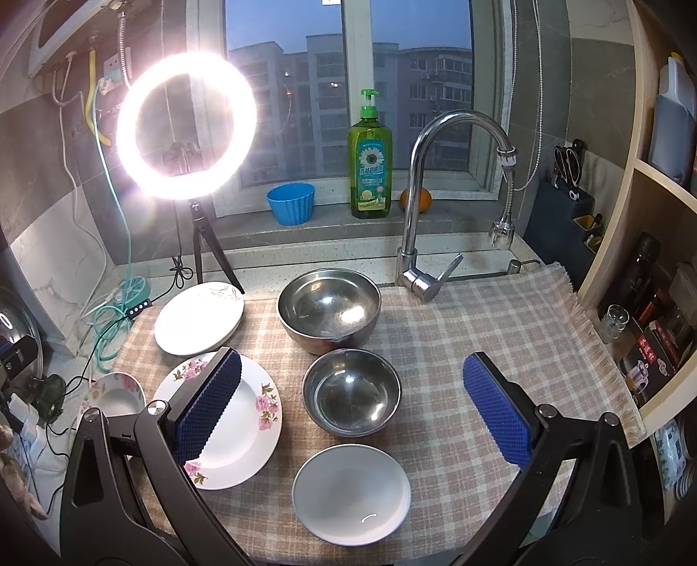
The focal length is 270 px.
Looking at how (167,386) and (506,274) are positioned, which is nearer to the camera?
(167,386)

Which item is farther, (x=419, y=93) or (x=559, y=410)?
(x=419, y=93)

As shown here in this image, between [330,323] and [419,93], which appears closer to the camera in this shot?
[330,323]

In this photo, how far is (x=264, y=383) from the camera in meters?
0.318

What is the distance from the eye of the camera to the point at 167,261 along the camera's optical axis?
586mm

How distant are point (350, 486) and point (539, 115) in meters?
0.764

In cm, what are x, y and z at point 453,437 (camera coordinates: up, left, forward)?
(-20.2, -12.9, 27.4)

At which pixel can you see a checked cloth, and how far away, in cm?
(479, 331), 40.2 cm

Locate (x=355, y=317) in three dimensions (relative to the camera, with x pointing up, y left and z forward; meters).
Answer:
(-0.061, -0.008, 0.394)

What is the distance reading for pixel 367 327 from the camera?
336 mm

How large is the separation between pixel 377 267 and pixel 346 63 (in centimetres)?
48.7

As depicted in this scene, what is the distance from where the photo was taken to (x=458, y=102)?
567 mm

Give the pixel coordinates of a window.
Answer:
(414, 87)

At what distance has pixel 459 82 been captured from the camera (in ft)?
1.734

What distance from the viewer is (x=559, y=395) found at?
0.287 m

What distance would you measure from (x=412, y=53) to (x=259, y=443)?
0.810 m

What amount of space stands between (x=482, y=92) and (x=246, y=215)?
723mm

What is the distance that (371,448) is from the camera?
221 millimetres

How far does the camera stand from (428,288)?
433mm
